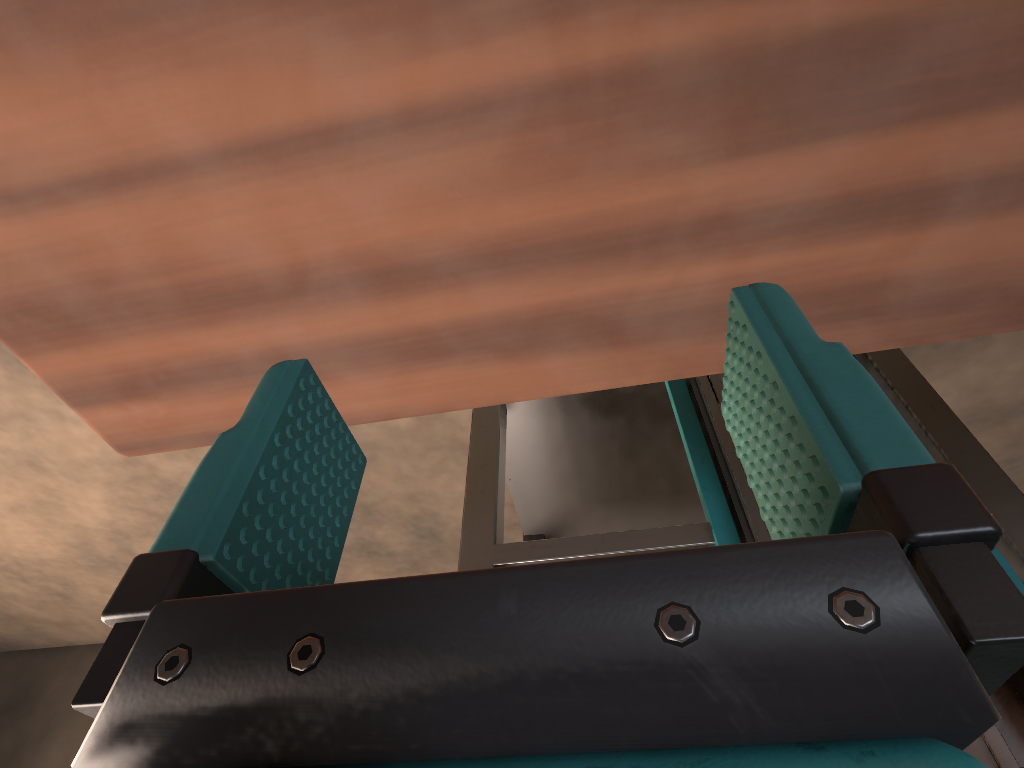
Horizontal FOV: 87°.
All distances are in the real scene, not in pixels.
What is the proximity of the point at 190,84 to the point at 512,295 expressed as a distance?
0.476ft

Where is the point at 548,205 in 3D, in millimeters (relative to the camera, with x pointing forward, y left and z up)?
(221, -15, 73)

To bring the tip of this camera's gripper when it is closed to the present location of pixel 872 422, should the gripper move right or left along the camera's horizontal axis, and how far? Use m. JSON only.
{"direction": "right", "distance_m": 0.050}

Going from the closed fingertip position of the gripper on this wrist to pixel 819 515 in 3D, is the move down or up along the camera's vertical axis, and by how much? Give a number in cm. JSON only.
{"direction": "down", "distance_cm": 1.9}

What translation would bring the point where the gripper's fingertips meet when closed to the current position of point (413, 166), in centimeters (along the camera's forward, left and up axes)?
(8.0, 4.1, 8.6)

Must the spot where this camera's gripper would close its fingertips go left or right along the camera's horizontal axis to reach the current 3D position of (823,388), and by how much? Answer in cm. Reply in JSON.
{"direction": "right", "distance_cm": 4.7}

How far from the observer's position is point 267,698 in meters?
0.061

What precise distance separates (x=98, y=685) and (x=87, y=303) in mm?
246

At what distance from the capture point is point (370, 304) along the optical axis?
255 millimetres

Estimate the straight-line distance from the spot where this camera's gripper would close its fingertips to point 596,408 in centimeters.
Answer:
63.5

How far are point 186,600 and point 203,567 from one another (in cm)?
1.6

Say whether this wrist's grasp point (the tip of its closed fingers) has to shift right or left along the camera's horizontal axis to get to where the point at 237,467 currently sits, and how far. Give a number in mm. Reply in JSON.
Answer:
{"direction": "left", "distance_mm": 54}

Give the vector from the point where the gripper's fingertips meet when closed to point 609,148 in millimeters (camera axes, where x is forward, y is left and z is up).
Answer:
(75, -35, 91)

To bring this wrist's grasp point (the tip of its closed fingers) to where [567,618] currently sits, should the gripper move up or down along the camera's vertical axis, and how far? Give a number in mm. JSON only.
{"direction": "down", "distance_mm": 26}

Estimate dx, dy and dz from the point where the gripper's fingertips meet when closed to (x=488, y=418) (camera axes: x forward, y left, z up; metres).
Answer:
(0.568, 0.033, -0.044)

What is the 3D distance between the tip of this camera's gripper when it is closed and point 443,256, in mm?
125

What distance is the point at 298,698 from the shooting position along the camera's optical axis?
0.060 metres

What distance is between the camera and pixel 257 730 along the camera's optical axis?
0.193 ft

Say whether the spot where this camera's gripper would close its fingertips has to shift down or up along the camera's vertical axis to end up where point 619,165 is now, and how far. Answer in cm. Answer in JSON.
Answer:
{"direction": "up", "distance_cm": 8.6}

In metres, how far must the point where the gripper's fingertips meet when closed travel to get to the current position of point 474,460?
0.529
